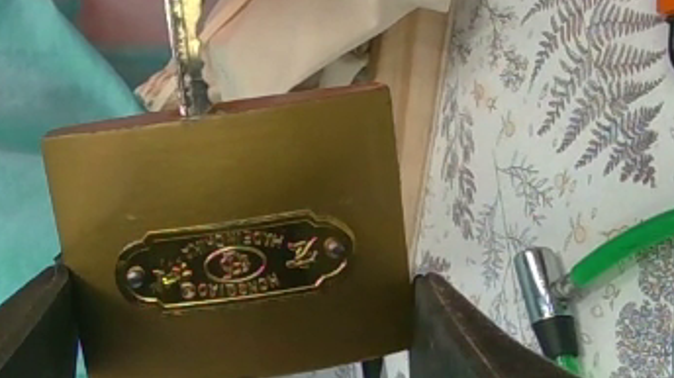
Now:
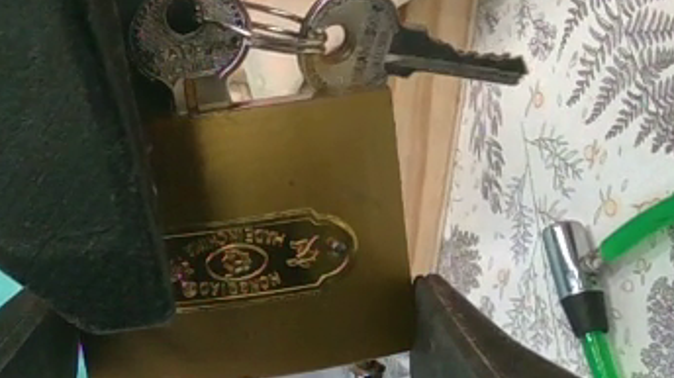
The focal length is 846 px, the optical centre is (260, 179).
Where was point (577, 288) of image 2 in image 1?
[548, 313]
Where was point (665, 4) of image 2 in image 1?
[633, 39]
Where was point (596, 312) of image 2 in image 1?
[566, 336]
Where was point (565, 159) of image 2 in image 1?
[536, 187]
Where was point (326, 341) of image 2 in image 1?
moved
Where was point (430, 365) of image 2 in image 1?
on the gripper
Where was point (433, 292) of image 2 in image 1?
on the gripper
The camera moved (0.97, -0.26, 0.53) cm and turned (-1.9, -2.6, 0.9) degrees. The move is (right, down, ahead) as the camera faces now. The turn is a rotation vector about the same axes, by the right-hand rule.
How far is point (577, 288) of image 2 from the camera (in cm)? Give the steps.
Match in image 1: (548, 313)
Lens distortion: small
With the camera's turn undone = (548, 313) rotated by (1.9, 2.6, -0.9) degrees = (592, 281)
Shift in x = 592 - 577 = 15 px
Pixels from centre = 592 - 260 = 332 px
Depth = (focal length × move right - pixels from centre × move ahead) / shift = (846 × 0.97 - 332 × 0.53) / 15 = (820.62 - 175.96) / 15 = 644.66 / 15 = 43.0 cm
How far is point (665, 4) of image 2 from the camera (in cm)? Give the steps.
Match in image 1: (633, 39)
Lens distortion: small
With the camera's turn undone = (633, 39) rotated by (1.9, 2.6, -0.9) degrees = (680, 0)
Shift in x = 680 - 665 = 15 px
Pixels from centre = 680 - 260 = 420 px
Depth = (focal length × move right - pixels from centre × move ahead) / shift = (846 × 0.97 - 420 × 0.53) / 15 = (820.62 - 222.6) / 15 = 598.02 / 15 = 39.9 cm
